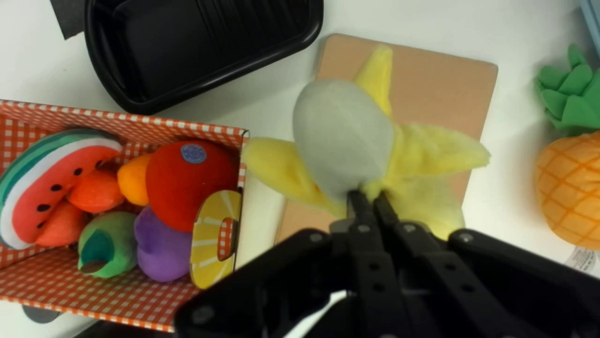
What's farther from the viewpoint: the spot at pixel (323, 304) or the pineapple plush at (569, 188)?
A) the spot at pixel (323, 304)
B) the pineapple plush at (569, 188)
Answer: B)
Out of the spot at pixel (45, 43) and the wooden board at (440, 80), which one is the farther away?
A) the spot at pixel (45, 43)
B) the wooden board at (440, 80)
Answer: A)
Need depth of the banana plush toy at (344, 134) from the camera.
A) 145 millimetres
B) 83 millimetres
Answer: A)
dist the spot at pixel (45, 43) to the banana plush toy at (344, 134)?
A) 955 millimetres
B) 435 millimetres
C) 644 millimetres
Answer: B)
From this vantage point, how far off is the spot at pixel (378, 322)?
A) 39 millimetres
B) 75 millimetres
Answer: B)
